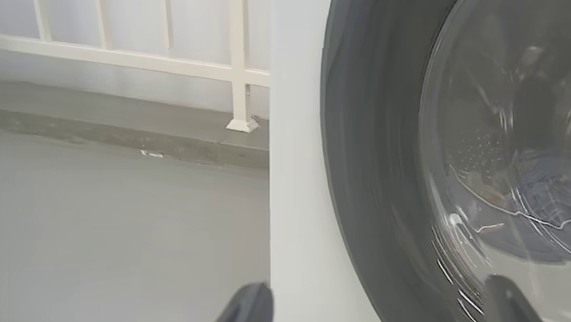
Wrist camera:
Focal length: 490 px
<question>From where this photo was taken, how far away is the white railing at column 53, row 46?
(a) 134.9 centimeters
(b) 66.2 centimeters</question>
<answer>a</answer>
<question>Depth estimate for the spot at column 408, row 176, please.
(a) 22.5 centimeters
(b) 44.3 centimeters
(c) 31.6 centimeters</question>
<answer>b</answer>
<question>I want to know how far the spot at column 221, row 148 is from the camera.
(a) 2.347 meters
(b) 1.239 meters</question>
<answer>b</answer>
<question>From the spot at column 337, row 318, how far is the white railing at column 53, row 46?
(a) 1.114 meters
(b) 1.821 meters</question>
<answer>a</answer>
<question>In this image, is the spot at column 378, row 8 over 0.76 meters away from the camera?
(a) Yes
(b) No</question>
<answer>b</answer>
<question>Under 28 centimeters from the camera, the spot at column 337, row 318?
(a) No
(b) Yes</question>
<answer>a</answer>
